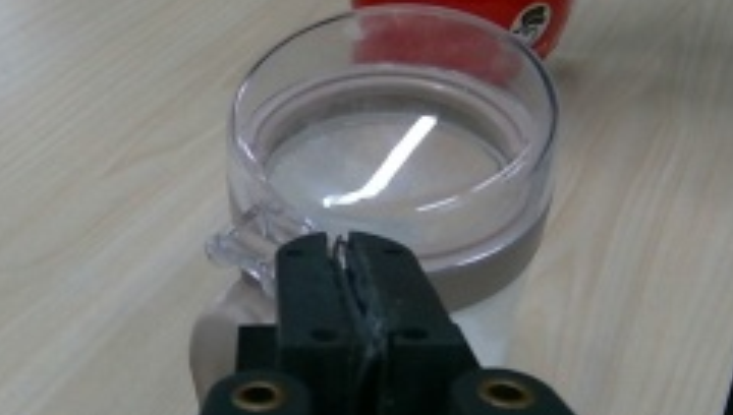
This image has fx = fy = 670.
**How far away from the viewer does the spot at pixel (x=566, y=151) sit? (in centimetres) Round it.**
32 cm

**the spot at pixel (x=529, y=32) vs the spot at pixel (x=587, y=50), which is further away**
the spot at pixel (x=587, y=50)

**Tell me how far into the scene the spot at pixel (x=713, y=35) sits, measured from the camera. (in centimetres) Round it.**
39 cm

